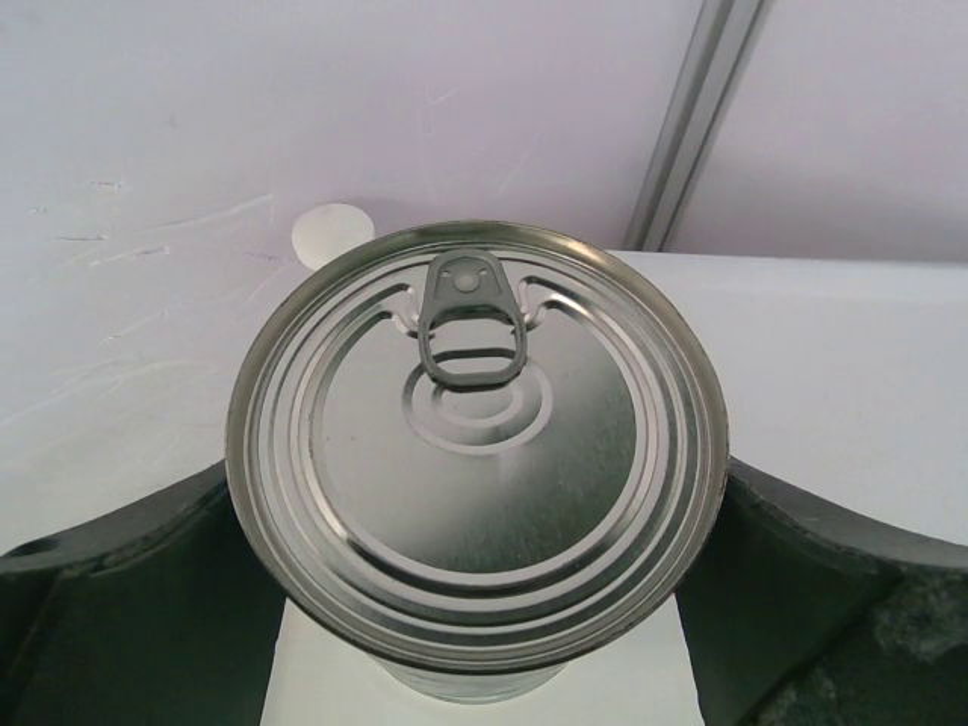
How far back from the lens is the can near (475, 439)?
~0.095 metres
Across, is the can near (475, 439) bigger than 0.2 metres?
no
